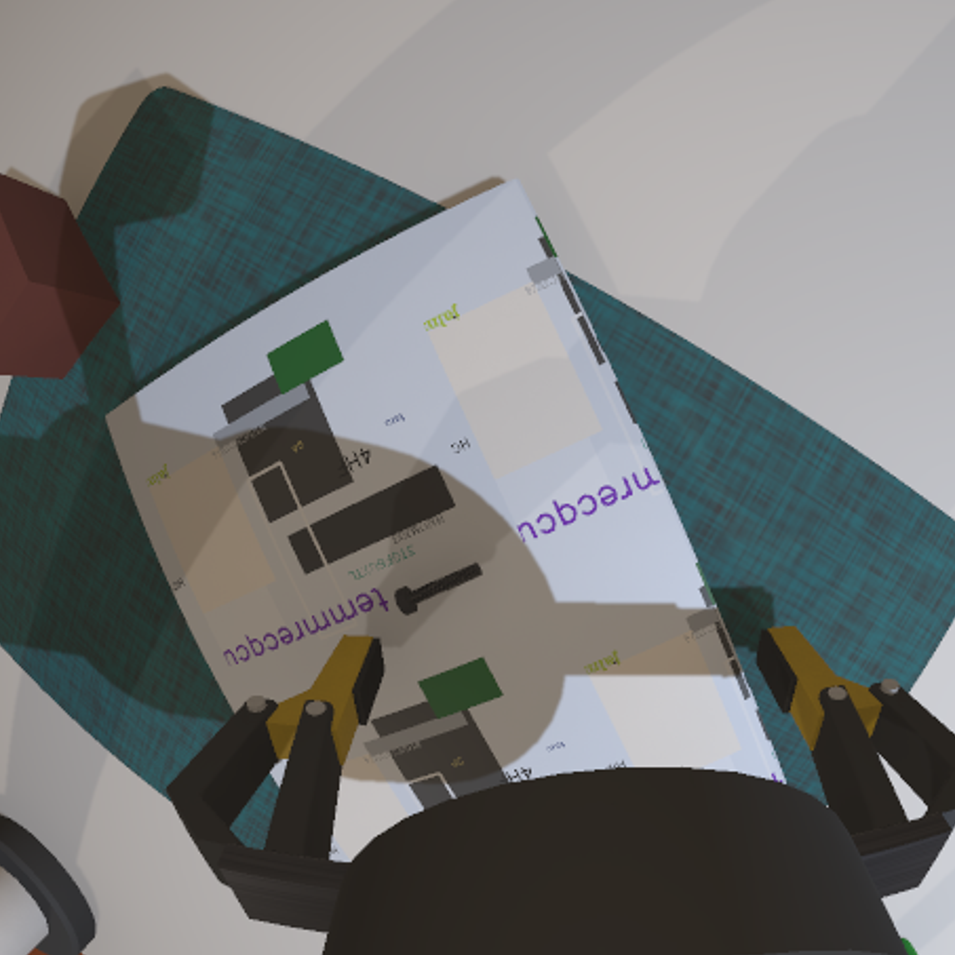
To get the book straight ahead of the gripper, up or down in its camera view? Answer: Up
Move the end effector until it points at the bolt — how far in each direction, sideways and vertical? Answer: Left 3.7 cm, up 1.8 cm
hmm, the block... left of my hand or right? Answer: Left
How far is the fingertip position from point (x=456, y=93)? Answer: 17.0 cm
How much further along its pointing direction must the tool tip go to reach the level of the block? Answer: 0.5 cm
